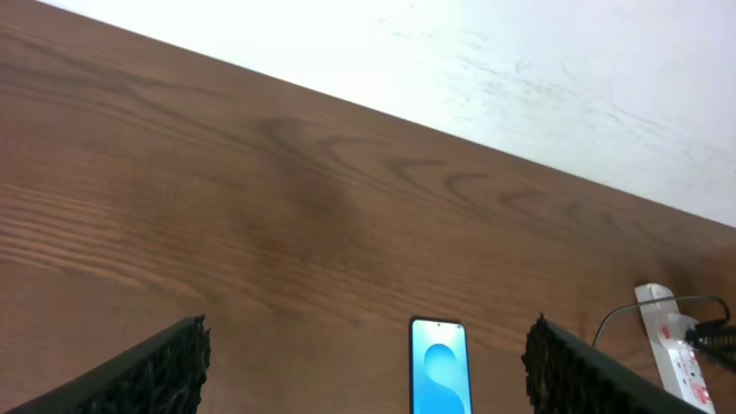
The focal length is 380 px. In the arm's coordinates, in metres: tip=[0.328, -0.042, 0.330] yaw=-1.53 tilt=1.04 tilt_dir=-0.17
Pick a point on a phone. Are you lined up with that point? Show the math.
Phone: pixel (438, 344)
Where the gripper would land, going straight down: (252, 408)
Offset right in the picture ≈ 0.207 m
Offset up in the picture ≈ 0.075 m
Picture right, in the arm's axes = (cos(yaw), sin(yaw)) = (cos(-1.53), sin(-1.53)) = (0.041, -0.999)
Picture up, in the arm's axes = (-sin(yaw), cos(yaw)) = (0.999, 0.041)
Move = offset right × picture right + offset up × picture up = 0.207 × (0.041, -0.999) + 0.075 × (0.999, 0.041) = (0.083, -0.204) m
Target = tip + move = (0.328, -0.042) + (0.083, -0.204) = (0.411, -0.246) m
Length of the move = √(0.083² + (-0.204)²) = 0.220 m
Lined up (within 0.02 m)? 0.220 ≥ 0.02, so no
